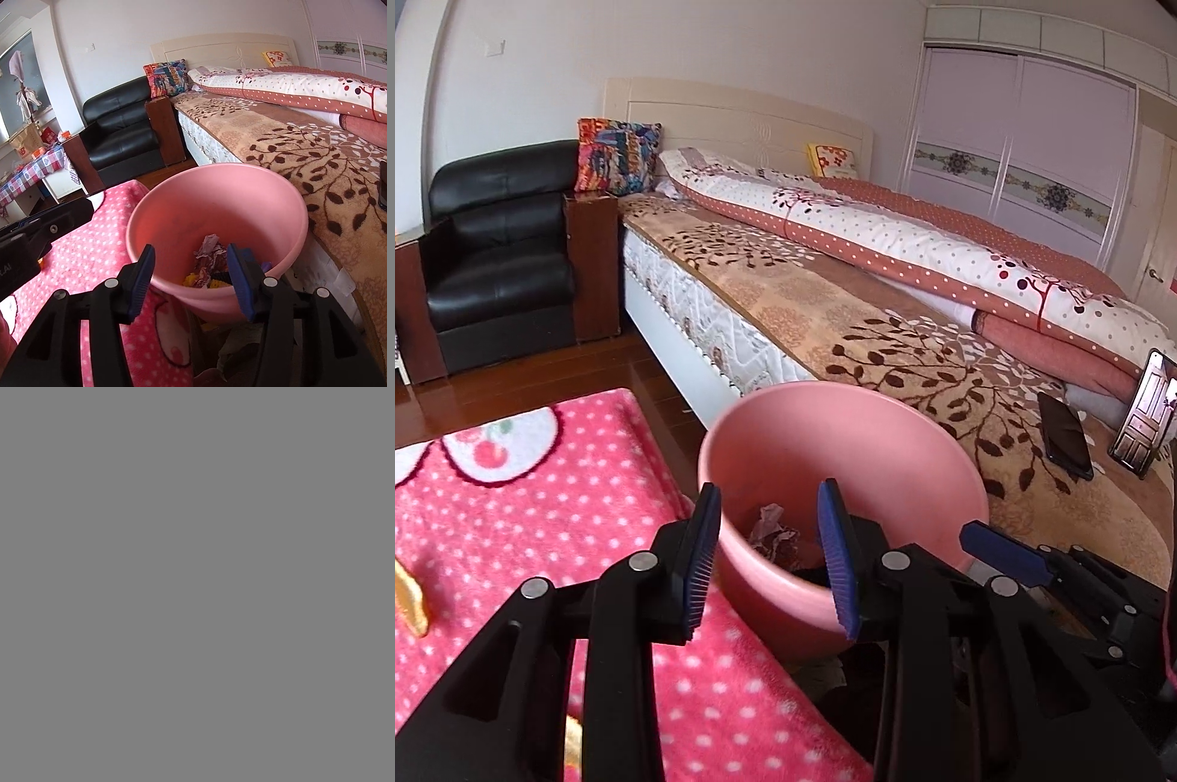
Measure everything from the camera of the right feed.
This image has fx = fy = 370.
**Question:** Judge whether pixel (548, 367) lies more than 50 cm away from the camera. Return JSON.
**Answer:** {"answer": true}

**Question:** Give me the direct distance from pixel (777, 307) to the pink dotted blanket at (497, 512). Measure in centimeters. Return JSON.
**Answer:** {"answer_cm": 46.2}

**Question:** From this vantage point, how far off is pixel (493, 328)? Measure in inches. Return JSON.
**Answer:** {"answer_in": 37.4}

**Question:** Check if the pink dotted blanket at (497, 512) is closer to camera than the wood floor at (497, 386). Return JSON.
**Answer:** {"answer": true}

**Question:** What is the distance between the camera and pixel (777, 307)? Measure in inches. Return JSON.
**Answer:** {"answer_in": 21.9}

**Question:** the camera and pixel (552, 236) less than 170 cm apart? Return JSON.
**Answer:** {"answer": true}

